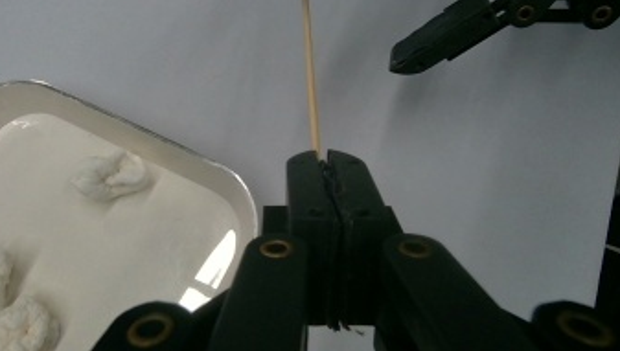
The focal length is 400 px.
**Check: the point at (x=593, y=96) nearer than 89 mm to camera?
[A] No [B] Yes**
A

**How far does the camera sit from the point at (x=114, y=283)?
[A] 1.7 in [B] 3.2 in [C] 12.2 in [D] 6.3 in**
D

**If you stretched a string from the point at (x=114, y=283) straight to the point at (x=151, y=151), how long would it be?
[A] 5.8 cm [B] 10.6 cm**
A

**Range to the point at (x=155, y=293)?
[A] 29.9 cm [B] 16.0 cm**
B

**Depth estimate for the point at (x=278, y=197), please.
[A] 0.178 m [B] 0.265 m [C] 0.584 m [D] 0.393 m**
A

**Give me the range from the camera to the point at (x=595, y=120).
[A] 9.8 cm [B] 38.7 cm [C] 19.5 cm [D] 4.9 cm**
C

